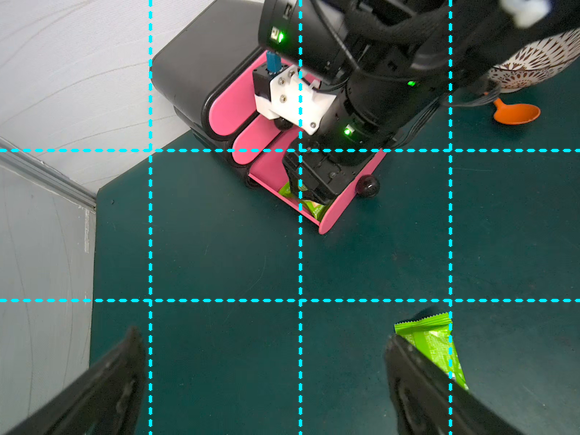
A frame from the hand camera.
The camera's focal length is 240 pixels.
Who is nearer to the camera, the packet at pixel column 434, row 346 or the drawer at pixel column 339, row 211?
the packet
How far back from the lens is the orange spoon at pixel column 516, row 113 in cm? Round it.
35 centimetres
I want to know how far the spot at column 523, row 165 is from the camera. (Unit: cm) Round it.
32 centimetres
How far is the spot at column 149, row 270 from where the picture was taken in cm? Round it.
42 centimetres
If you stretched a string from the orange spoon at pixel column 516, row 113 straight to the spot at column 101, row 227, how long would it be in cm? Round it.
76 centimetres
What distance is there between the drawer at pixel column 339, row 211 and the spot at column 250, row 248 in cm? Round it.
15 centimetres
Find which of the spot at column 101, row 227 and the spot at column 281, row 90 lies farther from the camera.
the spot at column 101, row 227
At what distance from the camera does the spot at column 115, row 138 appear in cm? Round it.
49 centimetres
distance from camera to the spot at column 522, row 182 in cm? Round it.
32 centimetres
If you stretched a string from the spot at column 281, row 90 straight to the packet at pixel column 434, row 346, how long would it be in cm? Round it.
28 centimetres
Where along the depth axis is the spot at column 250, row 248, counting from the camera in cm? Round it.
38 centimetres
